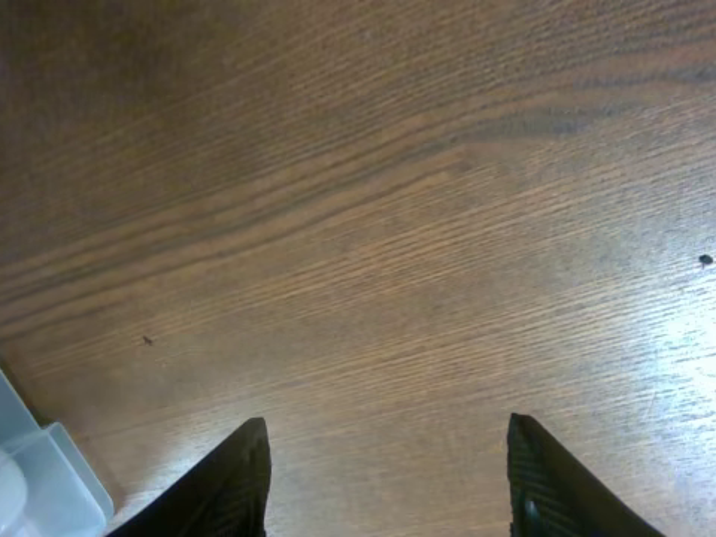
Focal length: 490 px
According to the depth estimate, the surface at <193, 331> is 243 mm from the camera.
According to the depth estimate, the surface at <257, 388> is 247 mm from the camera.
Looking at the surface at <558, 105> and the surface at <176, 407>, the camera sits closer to the surface at <558, 105>.
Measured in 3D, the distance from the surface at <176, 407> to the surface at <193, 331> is 48 mm.
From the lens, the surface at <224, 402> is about 253 mm away.
